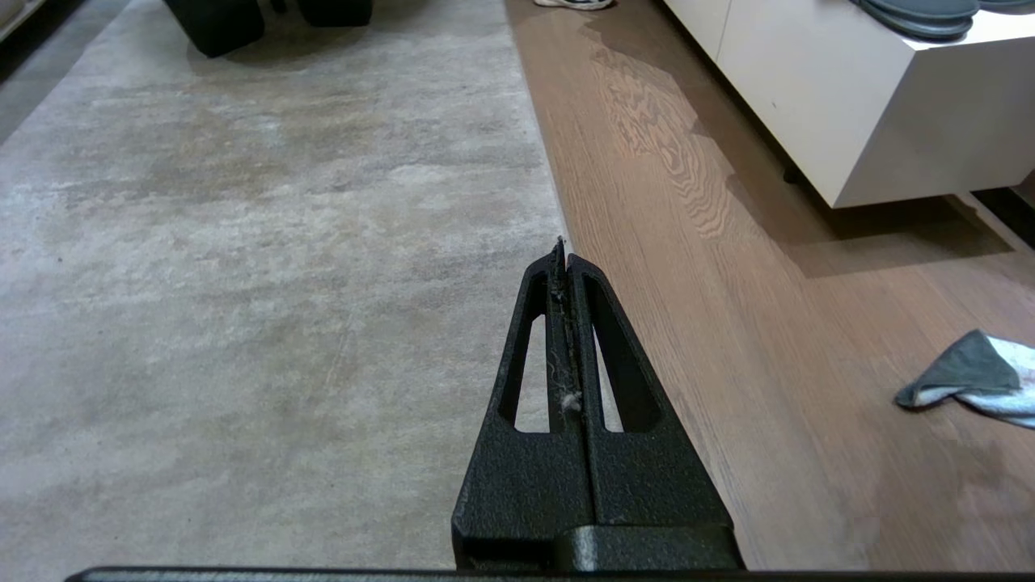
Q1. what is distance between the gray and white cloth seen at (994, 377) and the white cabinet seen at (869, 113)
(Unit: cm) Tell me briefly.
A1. Looks like 46.7 centimeters.

